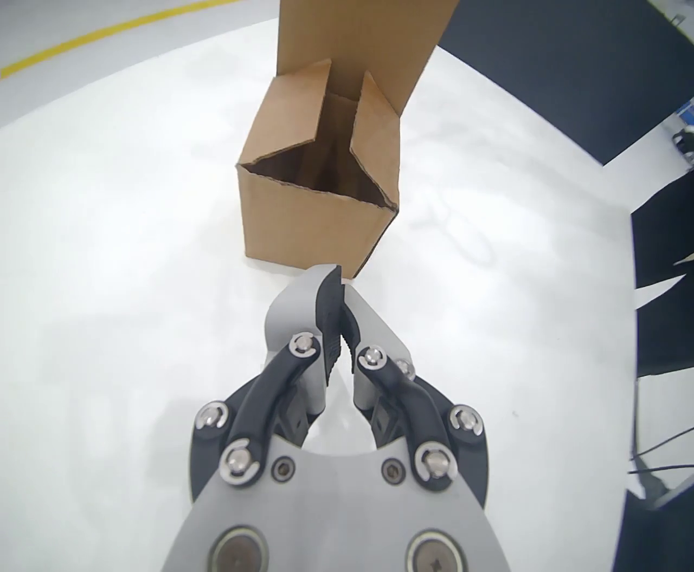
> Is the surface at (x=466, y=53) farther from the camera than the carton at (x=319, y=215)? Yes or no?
yes
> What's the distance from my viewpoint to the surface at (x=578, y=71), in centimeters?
I'd say 37.0 centimeters.
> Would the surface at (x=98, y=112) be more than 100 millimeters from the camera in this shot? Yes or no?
yes
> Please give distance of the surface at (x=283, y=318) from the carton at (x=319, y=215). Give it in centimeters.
They're about 7.2 centimeters apart.
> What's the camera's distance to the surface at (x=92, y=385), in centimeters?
The surface at (x=92, y=385) sits about 13.9 centimeters away.
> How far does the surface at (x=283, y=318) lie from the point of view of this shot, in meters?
The camera is 0.092 meters from the surface at (x=283, y=318).
